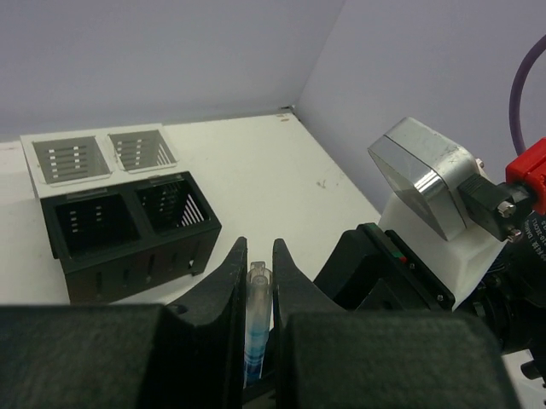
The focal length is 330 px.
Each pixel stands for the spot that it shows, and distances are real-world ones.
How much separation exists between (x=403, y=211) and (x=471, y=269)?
0.140 feet

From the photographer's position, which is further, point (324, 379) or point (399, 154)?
point (399, 154)

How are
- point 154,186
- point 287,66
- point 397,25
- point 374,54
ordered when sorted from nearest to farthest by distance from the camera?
point 154,186 < point 397,25 < point 374,54 < point 287,66

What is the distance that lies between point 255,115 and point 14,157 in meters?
0.566

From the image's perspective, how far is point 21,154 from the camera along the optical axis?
0.555 meters

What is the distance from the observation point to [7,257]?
0.447 meters

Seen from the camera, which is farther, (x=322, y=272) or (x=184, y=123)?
(x=184, y=123)

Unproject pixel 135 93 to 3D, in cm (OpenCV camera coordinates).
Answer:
(-29.3, -23.3, 67.5)

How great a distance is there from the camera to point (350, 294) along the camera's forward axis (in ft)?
0.540

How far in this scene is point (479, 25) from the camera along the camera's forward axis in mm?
601

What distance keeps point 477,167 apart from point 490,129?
0.619 metres

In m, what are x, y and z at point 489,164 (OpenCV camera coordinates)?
(0.409, -0.082, 0.639)

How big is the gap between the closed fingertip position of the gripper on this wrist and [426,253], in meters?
0.077

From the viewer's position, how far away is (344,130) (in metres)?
0.887

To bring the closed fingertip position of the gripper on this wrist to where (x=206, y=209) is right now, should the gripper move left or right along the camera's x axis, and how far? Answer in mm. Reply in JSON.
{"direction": "left", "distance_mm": 91}

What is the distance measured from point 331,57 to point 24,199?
74.5 centimetres

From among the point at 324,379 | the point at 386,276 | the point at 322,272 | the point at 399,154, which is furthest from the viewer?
the point at 322,272

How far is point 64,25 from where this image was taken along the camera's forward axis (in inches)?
20.22

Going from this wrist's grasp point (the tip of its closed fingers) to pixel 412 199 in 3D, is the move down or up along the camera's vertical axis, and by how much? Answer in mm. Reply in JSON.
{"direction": "up", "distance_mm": 27}

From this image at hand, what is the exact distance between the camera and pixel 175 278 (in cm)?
49.8

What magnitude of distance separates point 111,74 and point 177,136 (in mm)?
170

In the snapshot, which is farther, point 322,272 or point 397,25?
point 397,25

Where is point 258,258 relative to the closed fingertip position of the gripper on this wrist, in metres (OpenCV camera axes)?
(-0.027, 0.068, 0.448)

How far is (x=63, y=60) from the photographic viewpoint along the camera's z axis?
1.810 ft

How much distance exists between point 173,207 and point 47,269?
18.9 centimetres

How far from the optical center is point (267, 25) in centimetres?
72.7

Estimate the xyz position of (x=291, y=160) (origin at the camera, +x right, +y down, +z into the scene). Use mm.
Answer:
(32, -113, 811)
